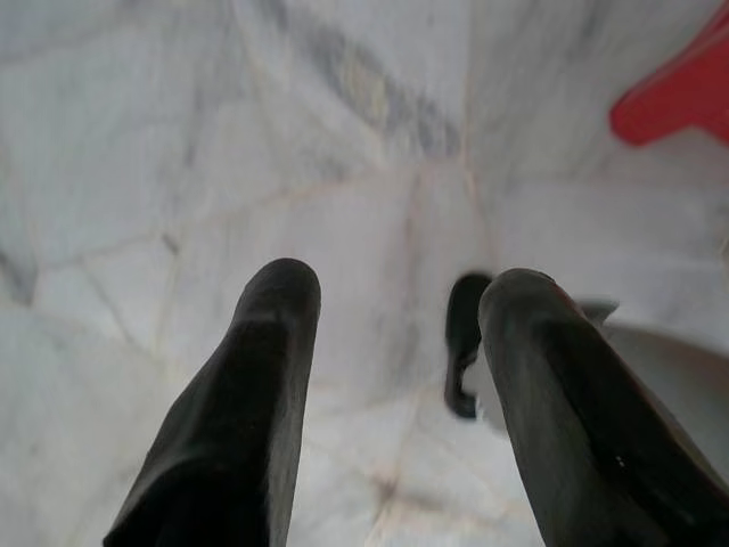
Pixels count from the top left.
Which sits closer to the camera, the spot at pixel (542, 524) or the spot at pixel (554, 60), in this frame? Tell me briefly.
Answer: The spot at pixel (542, 524), it seems.
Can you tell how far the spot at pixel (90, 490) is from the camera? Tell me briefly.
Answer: I'd say 26.4 in.
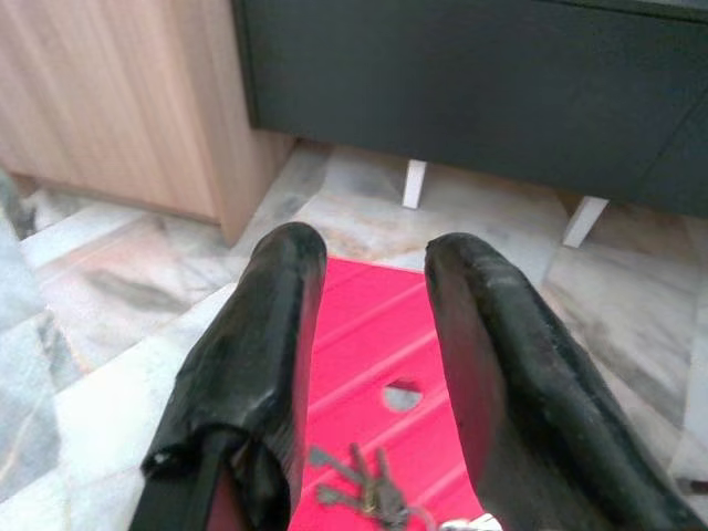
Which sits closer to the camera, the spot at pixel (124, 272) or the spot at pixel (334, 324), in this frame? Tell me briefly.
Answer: The spot at pixel (334, 324), it seems.
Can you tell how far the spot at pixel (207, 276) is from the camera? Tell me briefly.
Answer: I'd say 39.6 in.
